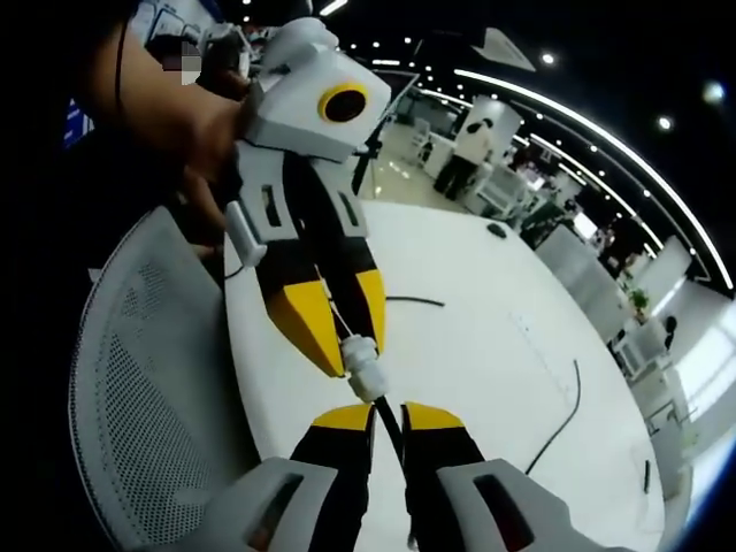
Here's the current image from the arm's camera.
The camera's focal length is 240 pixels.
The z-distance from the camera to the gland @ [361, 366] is 0.4ft.
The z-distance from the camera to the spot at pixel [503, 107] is 12.3ft.
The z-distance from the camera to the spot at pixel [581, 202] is 7.5ft.
